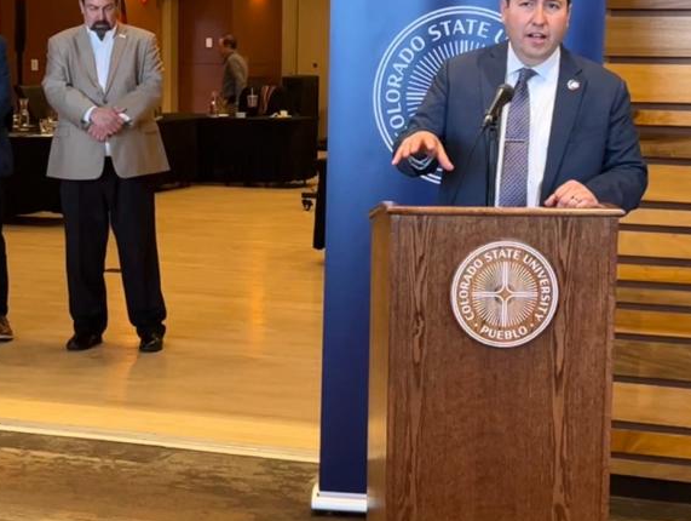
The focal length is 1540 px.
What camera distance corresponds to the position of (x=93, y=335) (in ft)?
22.6

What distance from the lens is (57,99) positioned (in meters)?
6.49

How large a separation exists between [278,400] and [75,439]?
0.94 m

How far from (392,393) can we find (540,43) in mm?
909

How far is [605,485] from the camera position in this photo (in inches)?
124

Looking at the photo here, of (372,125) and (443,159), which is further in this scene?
(372,125)

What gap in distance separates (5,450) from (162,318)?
1870 mm

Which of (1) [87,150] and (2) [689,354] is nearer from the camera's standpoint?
(2) [689,354]

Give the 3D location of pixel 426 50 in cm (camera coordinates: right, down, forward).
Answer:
(22, -58, 425)

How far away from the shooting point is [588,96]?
365cm

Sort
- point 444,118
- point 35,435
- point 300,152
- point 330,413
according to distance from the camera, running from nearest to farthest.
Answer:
1. point 444,118
2. point 330,413
3. point 35,435
4. point 300,152

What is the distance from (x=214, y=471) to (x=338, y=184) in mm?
1126

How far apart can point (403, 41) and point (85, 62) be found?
264cm

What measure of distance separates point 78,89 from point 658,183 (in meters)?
2.88

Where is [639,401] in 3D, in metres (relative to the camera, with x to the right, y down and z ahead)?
(0.89, 0.43, 4.69)

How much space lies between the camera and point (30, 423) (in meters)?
5.46

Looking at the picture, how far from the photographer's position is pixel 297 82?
1719 centimetres

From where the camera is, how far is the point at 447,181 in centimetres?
374

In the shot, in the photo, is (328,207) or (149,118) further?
(149,118)

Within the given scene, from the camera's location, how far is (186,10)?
67.3 ft

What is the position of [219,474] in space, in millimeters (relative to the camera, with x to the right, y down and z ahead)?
(-397, 674, 4871)

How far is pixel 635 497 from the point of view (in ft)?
15.6

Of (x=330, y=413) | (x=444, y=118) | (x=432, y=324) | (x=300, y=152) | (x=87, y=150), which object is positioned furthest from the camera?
(x=300, y=152)
